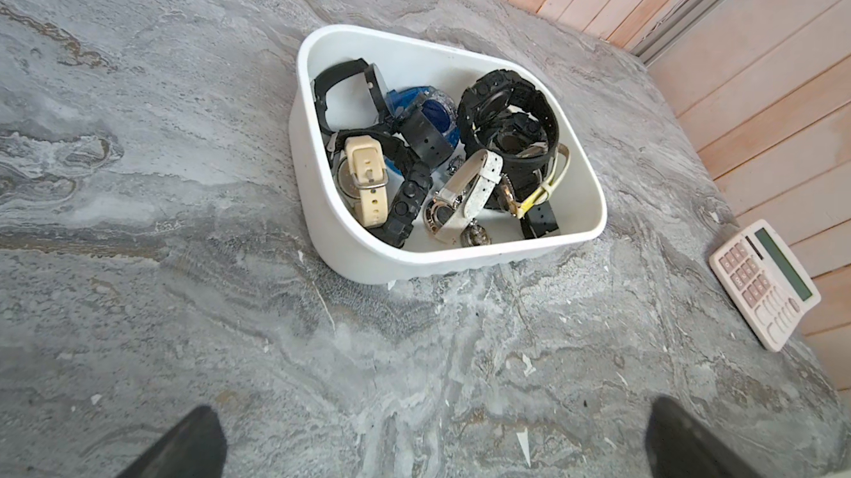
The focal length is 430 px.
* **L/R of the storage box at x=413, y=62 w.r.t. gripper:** left
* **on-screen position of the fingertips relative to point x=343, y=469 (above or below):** above
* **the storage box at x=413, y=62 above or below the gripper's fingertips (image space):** above
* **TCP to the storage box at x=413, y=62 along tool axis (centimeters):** 27
